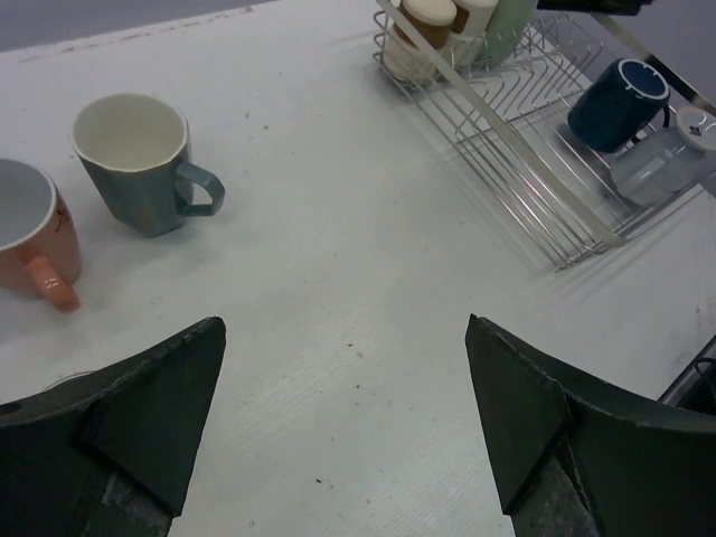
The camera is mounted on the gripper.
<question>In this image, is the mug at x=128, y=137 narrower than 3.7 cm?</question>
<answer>No.</answer>
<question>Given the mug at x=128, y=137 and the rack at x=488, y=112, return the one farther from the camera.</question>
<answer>Of the mug at x=128, y=137 and the rack at x=488, y=112, the camera is farther from the rack.</answer>
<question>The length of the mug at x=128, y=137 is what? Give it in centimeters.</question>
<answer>At full length, the mug at x=128, y=137 measures close to 11.9 cm.</answer>
